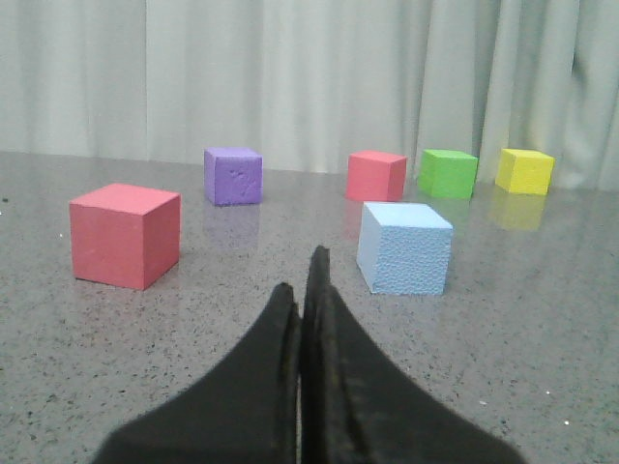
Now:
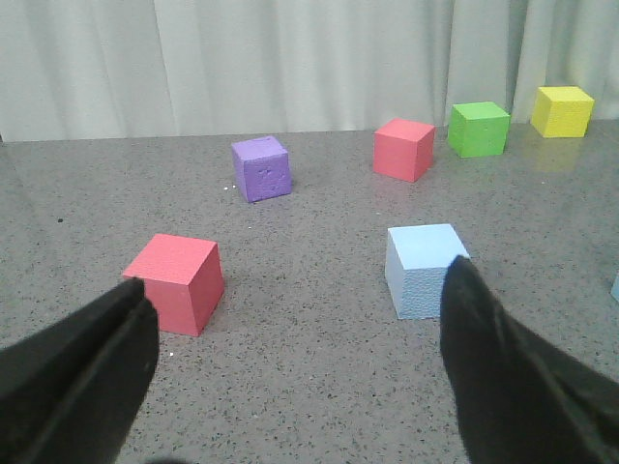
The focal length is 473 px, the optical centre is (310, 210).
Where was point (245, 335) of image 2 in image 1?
[198, 293]
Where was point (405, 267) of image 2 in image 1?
[382, 223]
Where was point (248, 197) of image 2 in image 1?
[215, 199]
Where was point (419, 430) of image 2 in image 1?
hidden
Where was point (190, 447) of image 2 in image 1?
[116, 376]
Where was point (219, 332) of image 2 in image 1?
[168, 288]
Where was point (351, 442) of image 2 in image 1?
hidden
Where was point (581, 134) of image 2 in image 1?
[544, 193]
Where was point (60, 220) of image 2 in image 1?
[5, 200]
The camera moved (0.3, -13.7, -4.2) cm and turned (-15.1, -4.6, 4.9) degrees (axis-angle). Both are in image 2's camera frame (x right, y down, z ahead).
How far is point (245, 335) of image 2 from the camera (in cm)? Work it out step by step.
Same point in image 1: (198, 293)
Lens distortion: small
With the camera's turn undone = (198, 293) rotated by (15.1, 4.6, -4.9) degrees = (241, 175)
Shift in y = 175 − 335 = -160 px
Pixels from centre = 175 − 210 = -35 px
Depth = (focal length × move down − pixels from centre × move ahead) ÷ shift = (473 × (-13.7) − (-35) × (-4.2)) ÷ (-160) = (-6480.1 − 147) ÷ (-160) = -6627.1 ÷ (-160) = 41.4 cm
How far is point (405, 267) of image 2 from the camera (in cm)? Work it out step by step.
Same point in image 1: (382, 223)
Lens distortion: small
With the camera's turn undone = (382, 223) rotated by (15.1, 4.6, -4.9) degrees = (420, 87)
Shift in y = 87 − 267 = -180 px
Pixels from centre = 87 − 210 = -123 px
Depth = (focal length × move down − pixels from centre × move ahead) ÷ shift = (473 × (-13.7) − (-123) × (-4.2)) ÷ (-180) = (-6480.1 − 516.6) ÷ (-180) = -6996.7 ÷ (-180) = 38.9 cm
